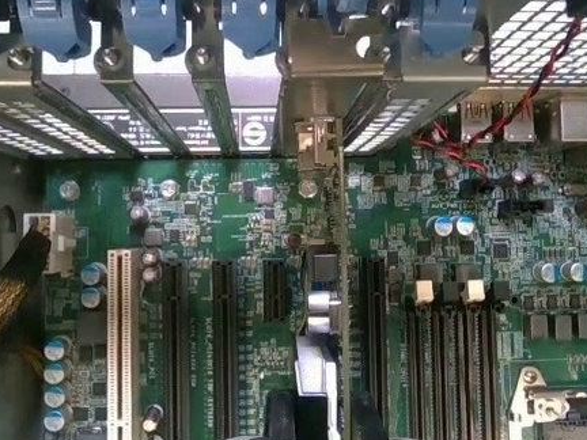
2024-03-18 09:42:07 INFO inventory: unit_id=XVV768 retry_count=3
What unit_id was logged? The logged unit_id is XVV768.
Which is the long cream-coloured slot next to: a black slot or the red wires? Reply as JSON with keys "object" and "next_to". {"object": "long cream-coloured slot", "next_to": "black slot"}
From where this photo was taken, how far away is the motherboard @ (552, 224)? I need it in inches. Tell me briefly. Somewhere near 9.3in.
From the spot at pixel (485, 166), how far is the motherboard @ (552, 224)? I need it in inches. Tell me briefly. They're about 1.5in apart.
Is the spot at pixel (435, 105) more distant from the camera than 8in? no
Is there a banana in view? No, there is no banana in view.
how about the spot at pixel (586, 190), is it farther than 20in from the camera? no
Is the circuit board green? Yes, it's green.
